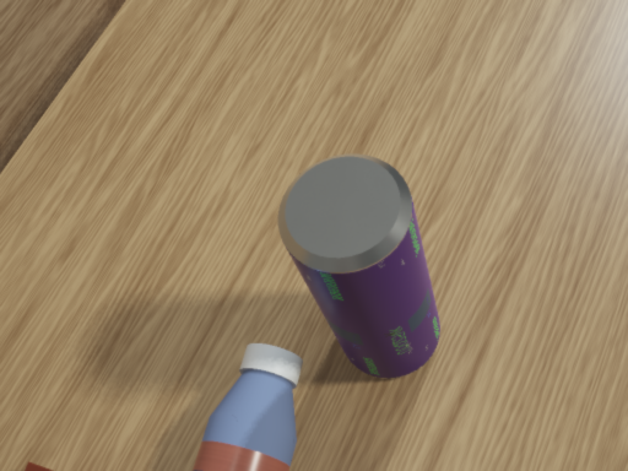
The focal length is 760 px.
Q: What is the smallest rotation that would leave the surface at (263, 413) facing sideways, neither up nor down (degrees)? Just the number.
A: 56
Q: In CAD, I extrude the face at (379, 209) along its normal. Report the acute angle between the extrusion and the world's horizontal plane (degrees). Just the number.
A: 90
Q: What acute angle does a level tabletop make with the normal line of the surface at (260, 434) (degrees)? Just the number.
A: 59
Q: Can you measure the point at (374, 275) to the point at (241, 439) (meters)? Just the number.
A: 0.115
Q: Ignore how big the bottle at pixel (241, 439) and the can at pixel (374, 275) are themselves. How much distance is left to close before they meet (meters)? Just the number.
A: 0.020
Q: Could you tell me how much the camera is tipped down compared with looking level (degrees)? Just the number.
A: 58
